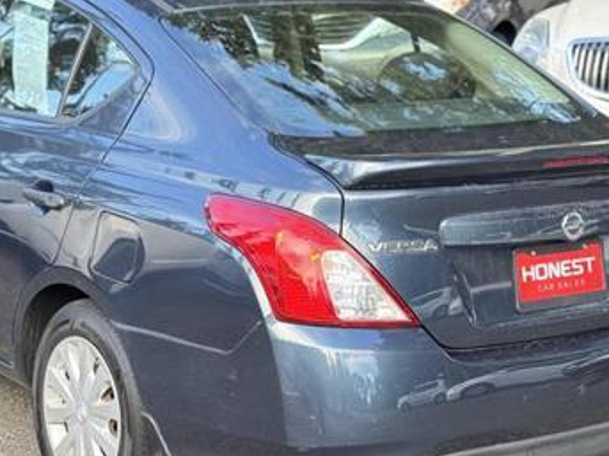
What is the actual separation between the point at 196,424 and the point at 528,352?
89 cm

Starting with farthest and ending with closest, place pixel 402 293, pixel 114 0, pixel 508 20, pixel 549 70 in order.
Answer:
pixel 508 20
pixel 549 70
pixel 114 0
pixel 402 293

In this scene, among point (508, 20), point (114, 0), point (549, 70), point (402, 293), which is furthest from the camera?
point (508, 20)

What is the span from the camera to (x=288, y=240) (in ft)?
13.1

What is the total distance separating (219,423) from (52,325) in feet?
2.74

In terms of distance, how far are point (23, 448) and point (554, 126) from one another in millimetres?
2019

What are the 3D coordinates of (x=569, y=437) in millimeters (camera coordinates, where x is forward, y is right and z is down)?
(4236, 697, 553)

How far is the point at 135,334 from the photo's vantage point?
434cm

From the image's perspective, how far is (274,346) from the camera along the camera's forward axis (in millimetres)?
3974

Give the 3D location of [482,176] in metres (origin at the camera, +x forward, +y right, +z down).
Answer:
(4.14, 0.46, -0.13)

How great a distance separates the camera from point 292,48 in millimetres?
4869

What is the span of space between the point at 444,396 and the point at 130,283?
3.08ft

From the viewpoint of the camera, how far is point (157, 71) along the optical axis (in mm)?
4628

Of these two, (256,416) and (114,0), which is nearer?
(256,416)

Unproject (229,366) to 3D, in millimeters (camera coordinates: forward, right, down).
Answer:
(4083, -191, 355)

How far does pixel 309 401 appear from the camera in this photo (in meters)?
3.95

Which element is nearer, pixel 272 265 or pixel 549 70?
pixel 272 265

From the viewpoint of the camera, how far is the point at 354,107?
4.59 meters

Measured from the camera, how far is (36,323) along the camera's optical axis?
4909mm

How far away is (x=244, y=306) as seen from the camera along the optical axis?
403 centimetres

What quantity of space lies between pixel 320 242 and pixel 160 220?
543mm

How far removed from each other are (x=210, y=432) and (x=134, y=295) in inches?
17.8
